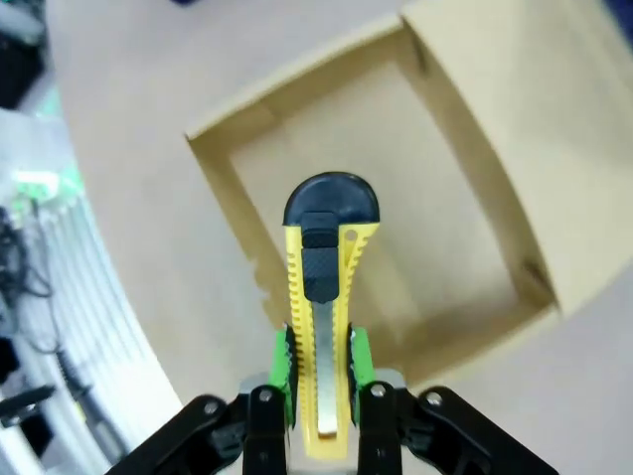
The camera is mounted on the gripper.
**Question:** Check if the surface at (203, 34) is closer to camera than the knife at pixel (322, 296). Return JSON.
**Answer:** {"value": false}

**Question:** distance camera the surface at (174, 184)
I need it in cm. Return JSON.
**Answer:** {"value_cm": 34.1}

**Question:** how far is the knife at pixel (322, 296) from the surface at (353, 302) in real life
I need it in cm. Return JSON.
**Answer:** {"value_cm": 19.0}

